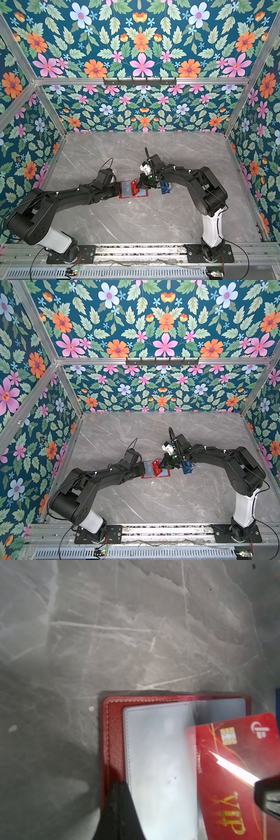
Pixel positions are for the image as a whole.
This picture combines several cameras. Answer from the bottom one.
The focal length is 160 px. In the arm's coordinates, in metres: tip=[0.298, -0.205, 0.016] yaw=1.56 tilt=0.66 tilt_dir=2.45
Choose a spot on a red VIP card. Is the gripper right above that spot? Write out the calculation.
Red VIP card: pixel (237, 761)
Where the gripper would land: (116, 787)
Error right in the image ~ 0.081 m
Error up in the image ~ 0.011 m
Image right, in the arm's axes = (cos(yaw), sin(yaw)) = (cos(1.56), sin(1.56)) = (0.011, 1.000)
Image up, in the arm's axes = (-sin(yaw), cos(yaw)) = (-1.000, 0.011)
Move = error right * image right + error up * image up = 0.081 * (0.011, 1.000) + 0.011 * (-1.000, 0.011) = (-0.010, 0.081) m
Goal = tip + move = (0.298, -0.205) + (-0.010, 0.081) = (0.288, -0.124) m
Length of the move = sqrt((-0.010)**2 + 0.081**2) = 0.082 m
Lined up (within 0.02 m)? 0.082 >= 0.02, so no
